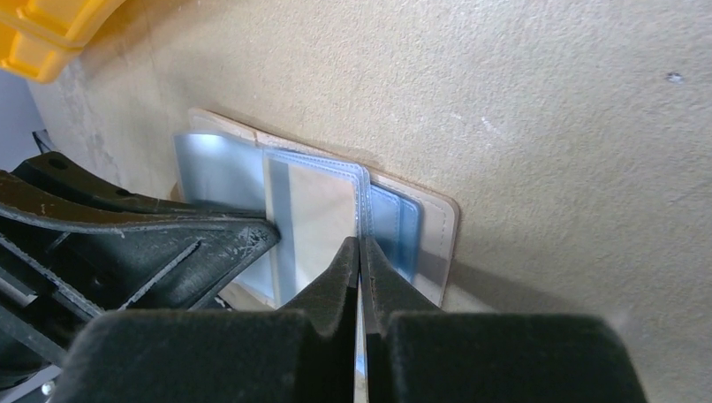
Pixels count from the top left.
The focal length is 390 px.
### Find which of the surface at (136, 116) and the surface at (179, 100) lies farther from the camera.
My answer is the surface at (136, 116).

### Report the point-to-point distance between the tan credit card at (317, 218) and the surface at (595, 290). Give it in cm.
That's roughly 10.8cm.

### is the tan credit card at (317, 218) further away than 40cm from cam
No.

